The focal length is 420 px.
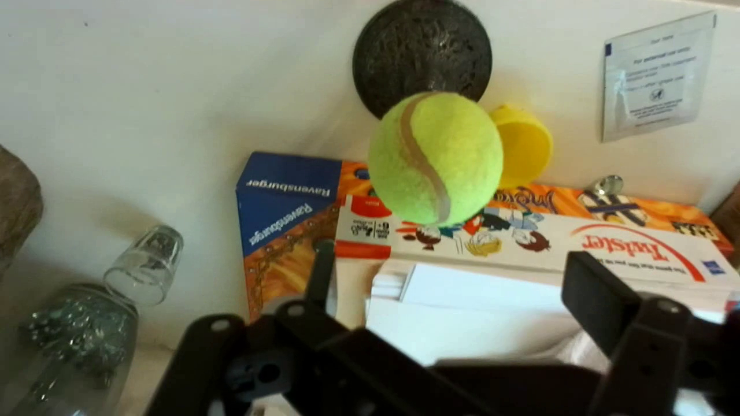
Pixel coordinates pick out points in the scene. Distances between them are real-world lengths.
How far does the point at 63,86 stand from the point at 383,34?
230 millimetres

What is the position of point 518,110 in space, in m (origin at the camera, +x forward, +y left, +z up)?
(0.307, -0.105, 0.073)

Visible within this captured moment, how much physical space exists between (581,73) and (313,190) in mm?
201

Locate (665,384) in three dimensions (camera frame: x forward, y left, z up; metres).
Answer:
(0.081, -0.056, -0.033)

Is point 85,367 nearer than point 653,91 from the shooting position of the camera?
No

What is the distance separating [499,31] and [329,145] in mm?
144

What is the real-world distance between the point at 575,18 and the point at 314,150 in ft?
0.655

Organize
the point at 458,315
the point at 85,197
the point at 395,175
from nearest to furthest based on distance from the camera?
the point at 395,175, the point at 458,315, the point at 85,197

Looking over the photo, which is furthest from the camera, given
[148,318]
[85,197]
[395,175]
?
[148,318]

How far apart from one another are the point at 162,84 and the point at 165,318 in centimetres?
29.7

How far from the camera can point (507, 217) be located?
11.37 inches

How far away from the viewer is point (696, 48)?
0.274m

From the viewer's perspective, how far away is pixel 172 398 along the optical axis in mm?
84

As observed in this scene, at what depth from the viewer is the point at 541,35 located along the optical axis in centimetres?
27.4

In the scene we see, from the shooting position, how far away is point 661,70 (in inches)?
11.21

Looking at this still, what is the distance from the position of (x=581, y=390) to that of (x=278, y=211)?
0.813 ft

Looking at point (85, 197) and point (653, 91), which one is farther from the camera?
point (85, 197)

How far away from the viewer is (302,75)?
0.293 metres

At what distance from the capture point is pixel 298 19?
0.269m

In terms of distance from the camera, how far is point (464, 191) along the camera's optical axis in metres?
0.176

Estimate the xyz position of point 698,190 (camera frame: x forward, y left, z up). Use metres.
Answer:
(0.343, -0.263, 0.017)

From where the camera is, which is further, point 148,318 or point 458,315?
point 148,318

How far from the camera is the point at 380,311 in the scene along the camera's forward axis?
10.61 inches
